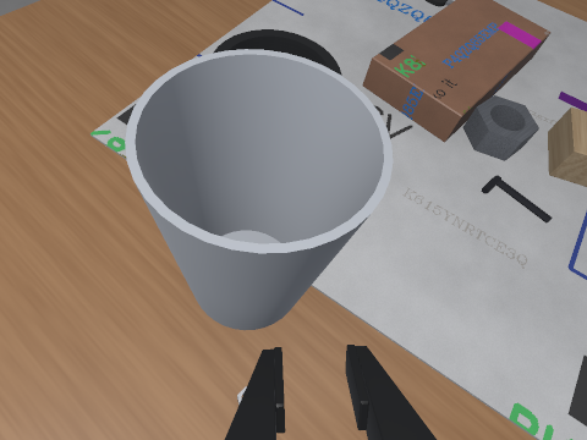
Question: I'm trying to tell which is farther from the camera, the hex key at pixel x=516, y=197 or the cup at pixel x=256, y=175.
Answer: the hex key

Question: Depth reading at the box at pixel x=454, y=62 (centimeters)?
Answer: ~31.4 centimetres

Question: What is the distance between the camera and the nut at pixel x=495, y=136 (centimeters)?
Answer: ~29.2 centimetres

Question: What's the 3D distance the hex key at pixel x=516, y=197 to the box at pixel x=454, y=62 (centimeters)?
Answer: ~10.8 centimetres

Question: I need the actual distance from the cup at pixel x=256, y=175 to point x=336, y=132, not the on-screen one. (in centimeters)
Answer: ~5.4 centimetres

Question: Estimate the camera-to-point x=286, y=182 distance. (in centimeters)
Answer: ~20.6 centimetres

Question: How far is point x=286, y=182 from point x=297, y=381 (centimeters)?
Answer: ~9.8 centimetres

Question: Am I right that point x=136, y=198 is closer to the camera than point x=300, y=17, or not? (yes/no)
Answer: yes

